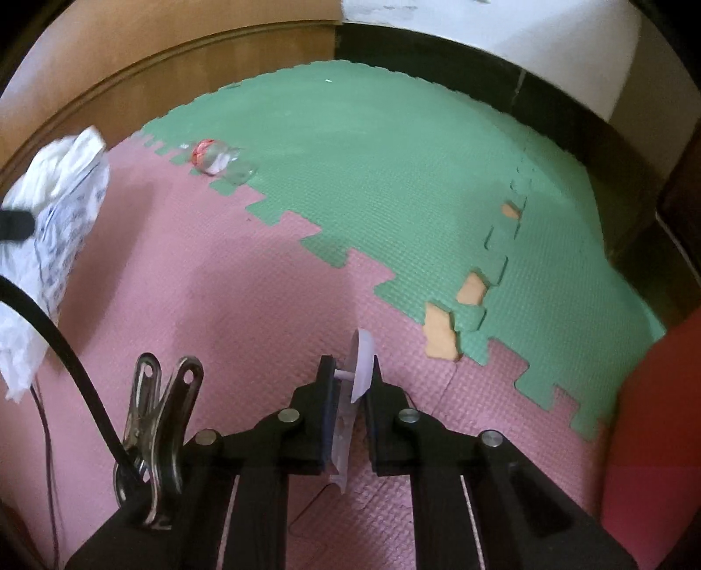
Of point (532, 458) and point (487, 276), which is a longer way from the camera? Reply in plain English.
Point (487, 276), by depth.

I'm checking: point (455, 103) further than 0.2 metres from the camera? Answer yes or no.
Yes.

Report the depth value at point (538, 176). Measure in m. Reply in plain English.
About 0.264 metres.

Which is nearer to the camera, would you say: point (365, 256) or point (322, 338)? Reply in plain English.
point (322, 338)

